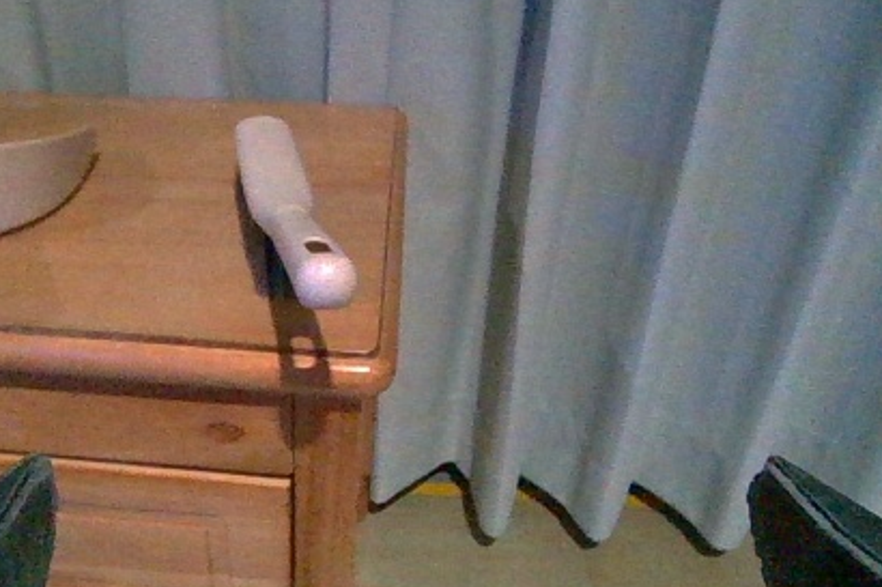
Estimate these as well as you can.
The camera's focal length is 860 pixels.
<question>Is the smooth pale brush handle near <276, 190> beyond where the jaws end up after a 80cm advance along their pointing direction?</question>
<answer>no</answer>
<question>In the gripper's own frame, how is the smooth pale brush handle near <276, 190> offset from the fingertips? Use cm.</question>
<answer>left by 3.6, down by 10.8, forward by 34.5</answer>
